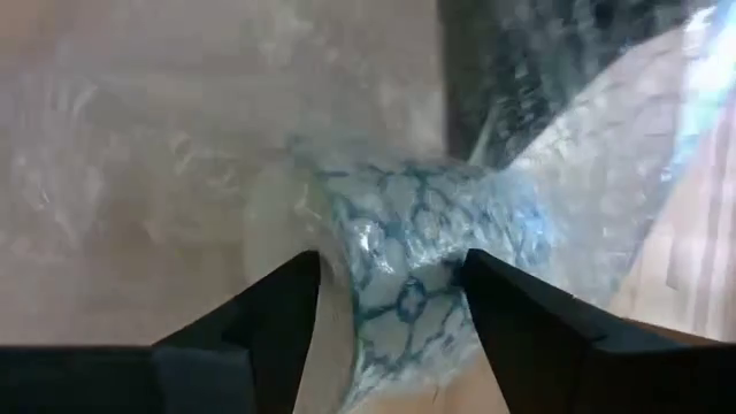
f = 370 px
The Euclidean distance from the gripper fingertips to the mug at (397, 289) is 16 mm.
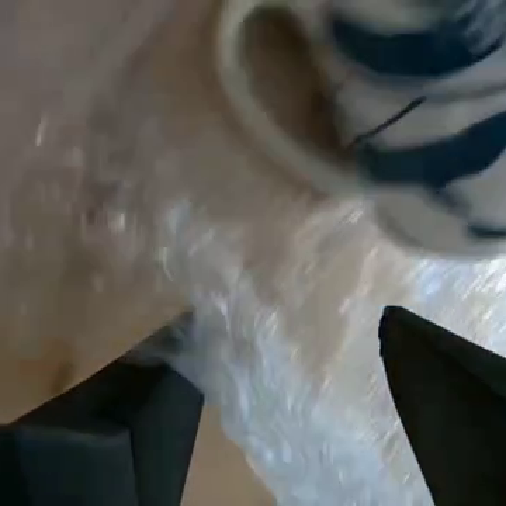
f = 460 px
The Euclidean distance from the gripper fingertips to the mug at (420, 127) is 63 mm.
